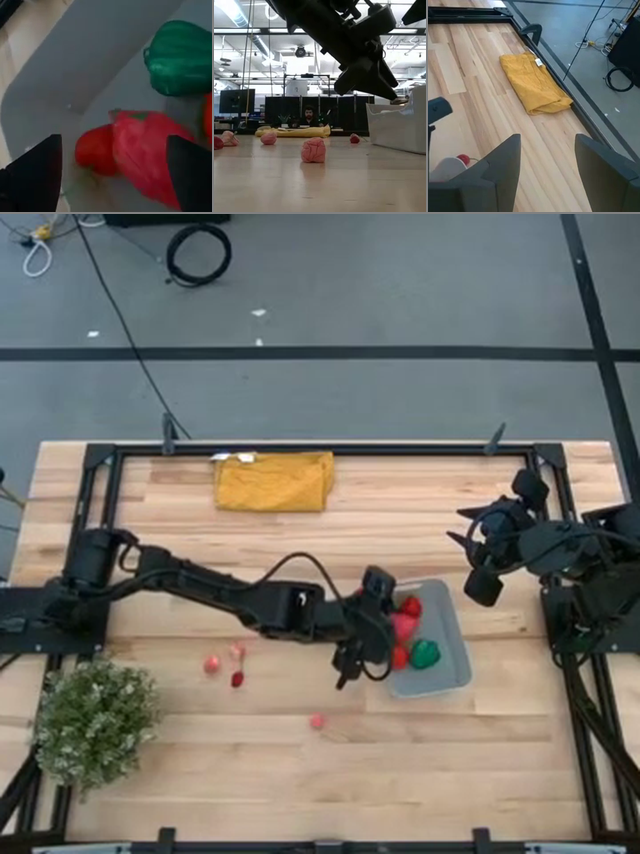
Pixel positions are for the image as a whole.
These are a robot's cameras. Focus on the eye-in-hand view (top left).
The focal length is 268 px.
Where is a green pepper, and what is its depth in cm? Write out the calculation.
Location: (190, 56)
Edges: (190, 23), (190, 94)
Size in pixels = 94 - 23 = 71 px
Actual size: about 4.7 cm
Depth = focal length * actual size / size in pixels = 268 * 4.7 / 71 = 17.7 cm
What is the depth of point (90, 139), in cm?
19.6
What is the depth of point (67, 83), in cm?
22.2
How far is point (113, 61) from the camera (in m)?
0.227
